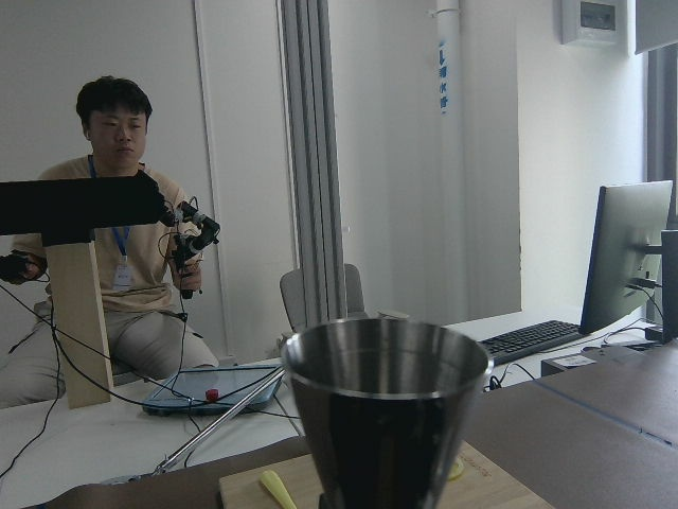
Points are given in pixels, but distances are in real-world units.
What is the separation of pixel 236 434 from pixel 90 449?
0.951 ft

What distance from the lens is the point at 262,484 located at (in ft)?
2.002

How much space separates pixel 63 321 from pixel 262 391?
1.659ft

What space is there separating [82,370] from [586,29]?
8.880ft

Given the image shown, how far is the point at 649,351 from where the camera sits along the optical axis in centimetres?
102.4

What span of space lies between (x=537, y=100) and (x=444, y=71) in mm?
506

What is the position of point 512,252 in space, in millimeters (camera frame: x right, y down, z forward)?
(881, -23, 2515)

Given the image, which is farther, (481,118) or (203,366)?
(481,118)

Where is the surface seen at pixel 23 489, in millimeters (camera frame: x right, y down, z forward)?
(-549, 404, 850)

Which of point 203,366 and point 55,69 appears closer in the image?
point 203,366

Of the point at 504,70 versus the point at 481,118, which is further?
the point at 481,118

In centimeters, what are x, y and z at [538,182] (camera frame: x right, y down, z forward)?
(100.4, -37.5, 248.4)

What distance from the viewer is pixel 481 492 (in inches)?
22.44

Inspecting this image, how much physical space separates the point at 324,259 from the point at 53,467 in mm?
678

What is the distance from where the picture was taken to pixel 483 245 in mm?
2680

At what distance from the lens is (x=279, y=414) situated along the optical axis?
108.0cm

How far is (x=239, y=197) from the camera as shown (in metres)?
2.620

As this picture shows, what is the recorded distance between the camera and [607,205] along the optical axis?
3.262ft

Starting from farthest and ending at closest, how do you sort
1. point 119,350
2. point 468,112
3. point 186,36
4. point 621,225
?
point 468,112
point 186,36
point 119,350
point 621,225

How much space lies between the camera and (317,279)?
71.5cm

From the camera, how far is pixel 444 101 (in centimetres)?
264.3

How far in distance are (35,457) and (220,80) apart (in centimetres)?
203.5

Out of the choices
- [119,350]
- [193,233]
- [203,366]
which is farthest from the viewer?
[119,350]
